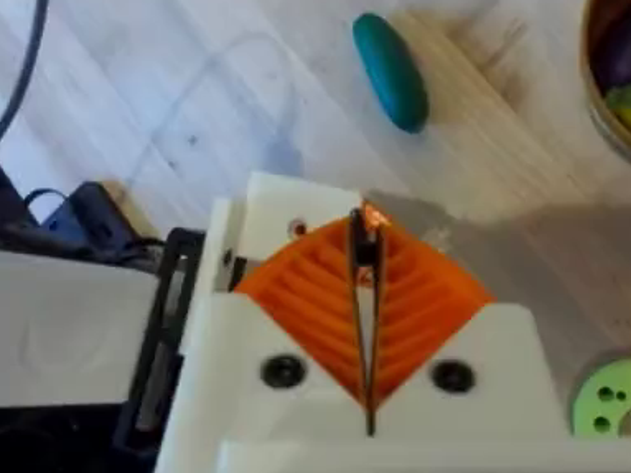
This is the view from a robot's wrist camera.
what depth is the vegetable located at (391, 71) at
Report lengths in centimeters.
approximately 39.5 cm

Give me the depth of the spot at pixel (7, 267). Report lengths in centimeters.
approximately 22.8 cm

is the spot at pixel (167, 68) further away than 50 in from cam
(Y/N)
N

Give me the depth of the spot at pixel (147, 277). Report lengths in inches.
approximately 10.5 in

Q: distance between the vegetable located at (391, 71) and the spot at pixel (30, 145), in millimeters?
approximately 331 mm

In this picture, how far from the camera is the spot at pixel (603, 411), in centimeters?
approximately 36.8 cm

